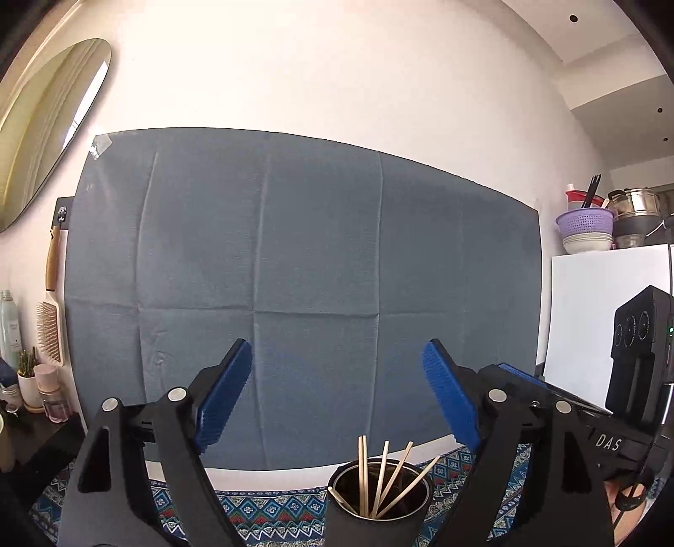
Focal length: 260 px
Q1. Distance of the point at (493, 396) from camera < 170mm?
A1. yes

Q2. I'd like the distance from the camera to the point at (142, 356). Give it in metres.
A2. 0.318m

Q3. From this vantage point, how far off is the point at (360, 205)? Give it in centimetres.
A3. 43.8cm

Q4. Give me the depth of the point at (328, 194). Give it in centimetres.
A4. 42.2cm

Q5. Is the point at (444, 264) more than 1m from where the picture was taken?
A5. no

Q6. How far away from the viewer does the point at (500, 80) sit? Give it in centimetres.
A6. 63.6cm

